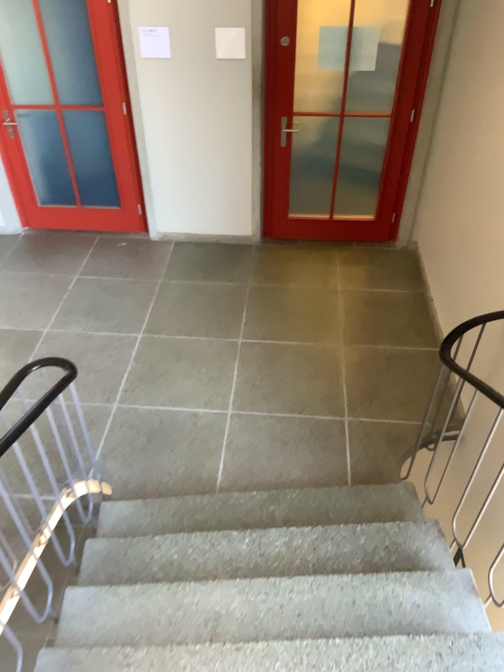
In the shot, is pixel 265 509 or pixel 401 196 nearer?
pixel 265 509

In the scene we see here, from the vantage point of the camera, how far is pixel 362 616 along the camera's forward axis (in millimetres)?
2100

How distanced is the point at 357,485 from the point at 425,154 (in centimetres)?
272

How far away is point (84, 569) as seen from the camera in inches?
92.5

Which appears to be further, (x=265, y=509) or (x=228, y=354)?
(x=228, y=354)

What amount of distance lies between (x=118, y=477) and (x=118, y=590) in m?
0.94

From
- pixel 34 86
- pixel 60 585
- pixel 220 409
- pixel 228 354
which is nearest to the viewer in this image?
pixel 60 585

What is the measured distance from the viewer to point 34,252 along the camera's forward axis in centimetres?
492

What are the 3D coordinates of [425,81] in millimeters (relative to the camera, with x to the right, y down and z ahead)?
(1251, -1776, 4047)

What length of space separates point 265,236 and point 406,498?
108 inches

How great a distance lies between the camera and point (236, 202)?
478 cm

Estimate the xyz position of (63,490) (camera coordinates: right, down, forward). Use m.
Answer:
(-0.95, 0.82, 2.86)

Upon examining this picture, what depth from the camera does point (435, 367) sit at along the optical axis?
373 centimetres

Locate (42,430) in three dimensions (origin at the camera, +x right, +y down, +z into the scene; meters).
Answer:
(-1.21, 0.59, 3.28)

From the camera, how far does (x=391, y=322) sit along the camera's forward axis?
414 cm

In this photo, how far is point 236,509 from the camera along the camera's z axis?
2.80 meters

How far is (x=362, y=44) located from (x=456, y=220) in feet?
4.82

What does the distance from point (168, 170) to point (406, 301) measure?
220 cm

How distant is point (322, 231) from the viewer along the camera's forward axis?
4.90 metres

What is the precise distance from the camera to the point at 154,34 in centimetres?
399

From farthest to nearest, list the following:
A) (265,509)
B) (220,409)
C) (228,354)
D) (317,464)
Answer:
(228,354)
(220,409)
(317,464)
(265,509)

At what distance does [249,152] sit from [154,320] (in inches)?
60.9

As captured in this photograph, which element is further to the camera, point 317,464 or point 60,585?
point 317,464
